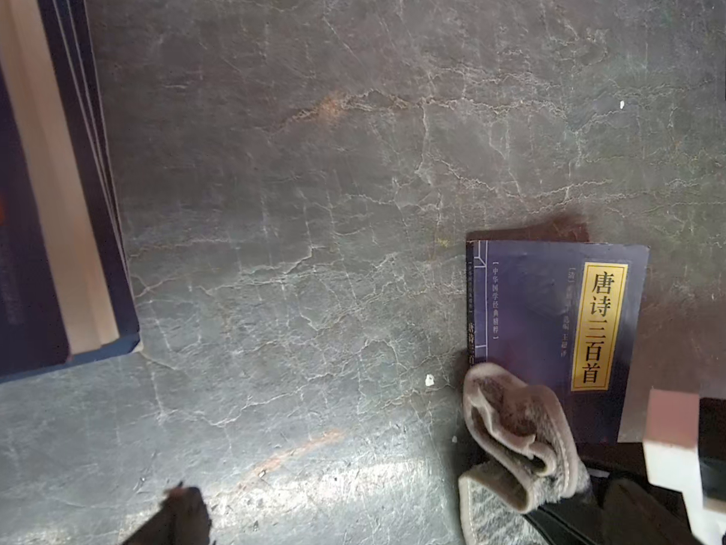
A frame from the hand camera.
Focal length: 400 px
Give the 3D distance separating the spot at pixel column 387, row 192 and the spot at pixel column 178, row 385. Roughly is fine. 14 cm
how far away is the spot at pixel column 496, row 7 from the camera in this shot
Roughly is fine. 28 cm
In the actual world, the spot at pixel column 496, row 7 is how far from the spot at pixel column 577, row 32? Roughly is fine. 9 cm
